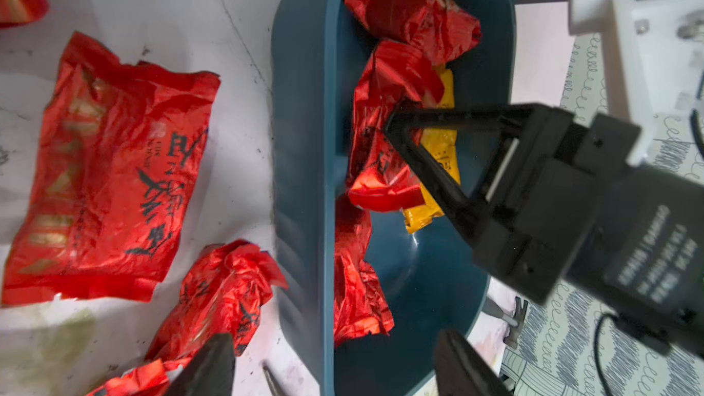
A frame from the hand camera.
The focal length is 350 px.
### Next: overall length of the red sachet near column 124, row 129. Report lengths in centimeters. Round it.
9 centimeters

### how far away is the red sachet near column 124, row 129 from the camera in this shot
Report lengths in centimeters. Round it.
13 centimeters

